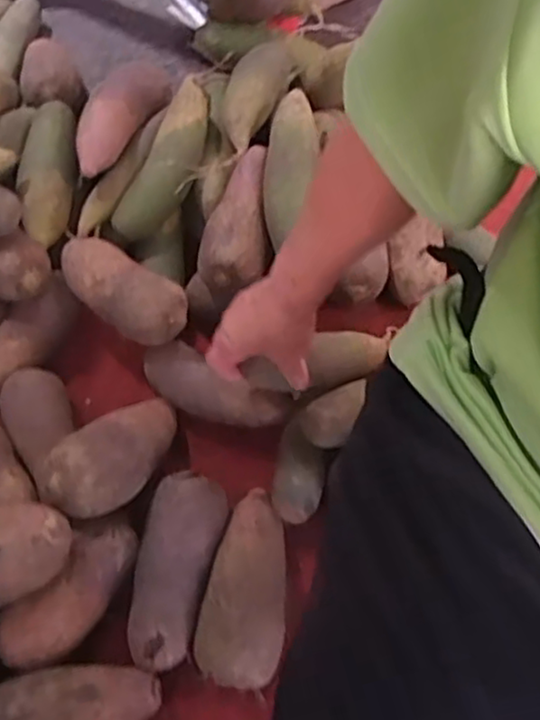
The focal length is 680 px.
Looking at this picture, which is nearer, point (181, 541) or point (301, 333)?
point (301, 333)

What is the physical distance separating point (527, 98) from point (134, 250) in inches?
23.51

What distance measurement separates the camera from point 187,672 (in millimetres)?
603

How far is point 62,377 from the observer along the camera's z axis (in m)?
0.732

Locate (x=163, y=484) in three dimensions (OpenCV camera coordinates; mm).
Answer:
(-102, 118, 634)

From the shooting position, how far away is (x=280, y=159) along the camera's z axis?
2.292ft

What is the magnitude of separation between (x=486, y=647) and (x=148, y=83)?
2.277ft

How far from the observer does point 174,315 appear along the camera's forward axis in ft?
2.190

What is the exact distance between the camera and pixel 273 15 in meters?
0.958

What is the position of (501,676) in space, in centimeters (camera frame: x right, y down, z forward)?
(10.7, 14.8, 32.7)

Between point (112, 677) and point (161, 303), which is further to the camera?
point (161, 303)

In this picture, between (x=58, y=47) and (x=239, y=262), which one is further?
(x=58, y=47)

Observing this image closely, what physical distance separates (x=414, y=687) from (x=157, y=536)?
33.7 centimetres

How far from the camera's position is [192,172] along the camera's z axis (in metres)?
0.735

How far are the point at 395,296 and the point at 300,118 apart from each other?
219mm

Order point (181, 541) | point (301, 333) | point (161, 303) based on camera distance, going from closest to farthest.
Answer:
1. point (301, 333)
2. point (181, 541)
3. point (161, 303)

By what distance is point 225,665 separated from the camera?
1.831ft

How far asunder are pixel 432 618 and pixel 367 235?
23.8 centimetres

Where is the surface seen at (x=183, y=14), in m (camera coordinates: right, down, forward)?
(-0.136, -0.526, 1.042)

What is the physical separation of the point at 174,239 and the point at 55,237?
13.1cm

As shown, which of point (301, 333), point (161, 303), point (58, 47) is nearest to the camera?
point (301, 333)

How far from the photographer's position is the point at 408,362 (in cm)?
38.0

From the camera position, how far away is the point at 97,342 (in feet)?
2.444
